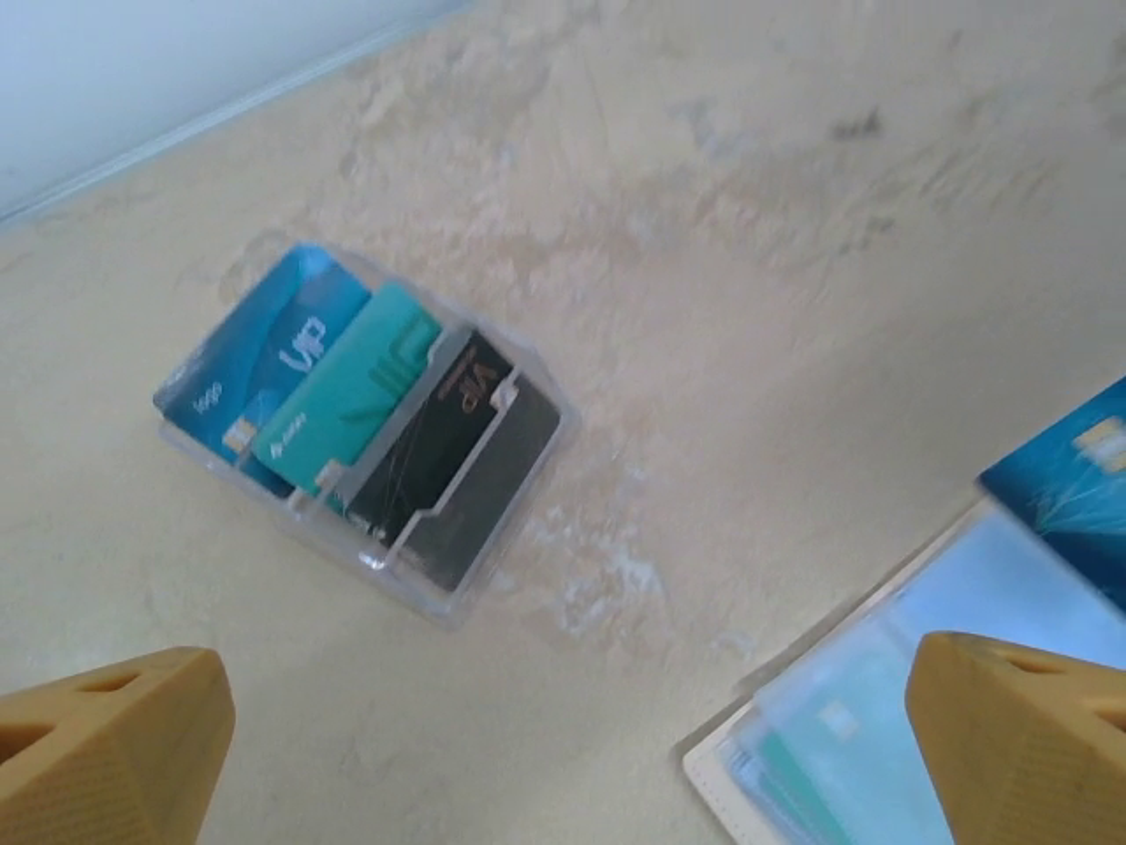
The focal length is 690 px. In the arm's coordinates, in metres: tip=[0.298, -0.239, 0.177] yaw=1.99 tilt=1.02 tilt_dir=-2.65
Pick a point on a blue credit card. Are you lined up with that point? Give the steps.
Blue credit card: at (259, 352)
Where the gripper would land if lowered straight down: (615, 773)
Offset right in the picture ≈ -0.128 m
Offset up in the picture ≈ 0.138 m
Picture right, in the arm's axes = (cos(yaw), sin(yaw)) = (cos(1.99), sin(1.99)) = (-0.407, 0.913)
Picture up, in the arm's axes = (-sin(yaw), cos(yaw)) = (-0.913, -0.407)
Move = offset right * picture right + offset up * picture up = -0.128 * (-0.407, 0.913) + 0.138 * (-0.913, -0.407) = (-0.074, -0.173) m
New position = tip + move = (0.298, -0.239) + (-0.074, -0.173) = (0.224, -0.412) m
Length of the move = sqrt((-0.074)^2 + (-0.173)^2) = 0.188 m
Lined up (within 0.02 m)? 0.188 >= 0.02, so no
